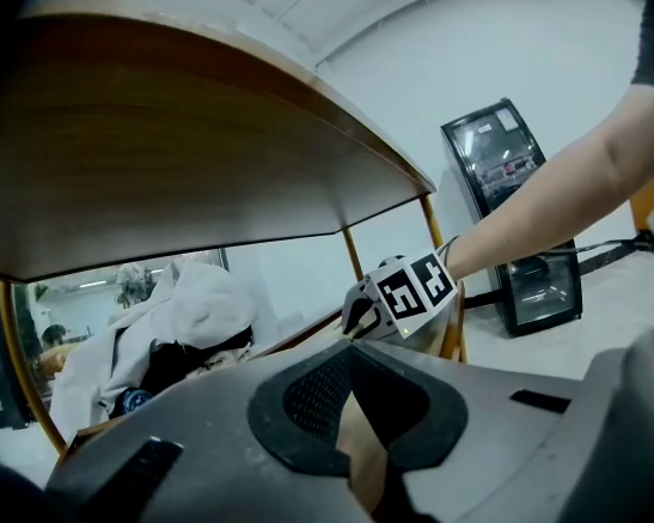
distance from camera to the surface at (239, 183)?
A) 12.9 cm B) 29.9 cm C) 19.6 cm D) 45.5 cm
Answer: A) 12.9 cm
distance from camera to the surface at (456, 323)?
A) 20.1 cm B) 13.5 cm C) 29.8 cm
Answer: A) 20.1 cm
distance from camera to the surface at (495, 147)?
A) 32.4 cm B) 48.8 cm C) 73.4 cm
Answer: B) 48.8 cm
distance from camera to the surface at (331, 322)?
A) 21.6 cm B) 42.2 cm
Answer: B) 42.2 cm
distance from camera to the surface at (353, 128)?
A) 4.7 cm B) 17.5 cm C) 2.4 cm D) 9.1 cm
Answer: D) 9.1 cm
